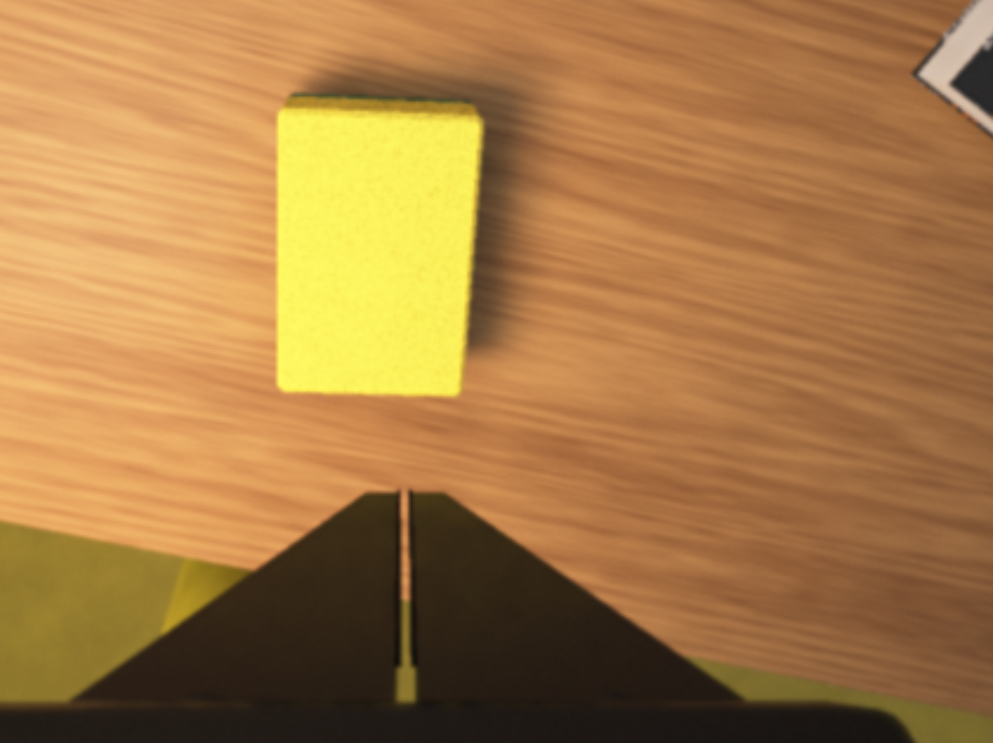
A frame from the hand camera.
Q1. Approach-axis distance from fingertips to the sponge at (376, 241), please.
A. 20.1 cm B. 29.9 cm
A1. A. 20.1 cm

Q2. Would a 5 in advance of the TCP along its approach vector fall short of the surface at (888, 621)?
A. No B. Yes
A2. B. Yes

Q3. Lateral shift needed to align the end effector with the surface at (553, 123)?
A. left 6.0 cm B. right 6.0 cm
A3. B. right 6.0 cm

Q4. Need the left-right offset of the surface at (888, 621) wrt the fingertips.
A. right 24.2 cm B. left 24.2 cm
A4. A. right 24.2 cm

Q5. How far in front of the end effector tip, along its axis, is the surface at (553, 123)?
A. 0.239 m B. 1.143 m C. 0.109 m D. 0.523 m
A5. A. 0.239 m

